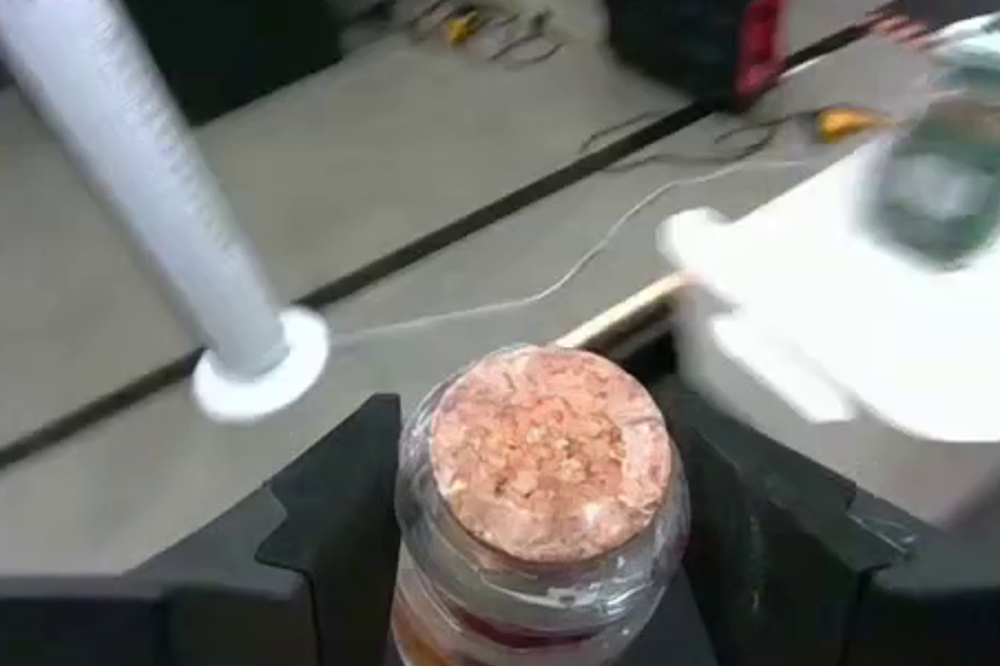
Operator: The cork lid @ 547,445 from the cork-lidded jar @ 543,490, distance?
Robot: 6 millimeters.
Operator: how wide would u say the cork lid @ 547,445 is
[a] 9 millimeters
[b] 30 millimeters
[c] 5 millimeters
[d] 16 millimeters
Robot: [b] 30 millimeters
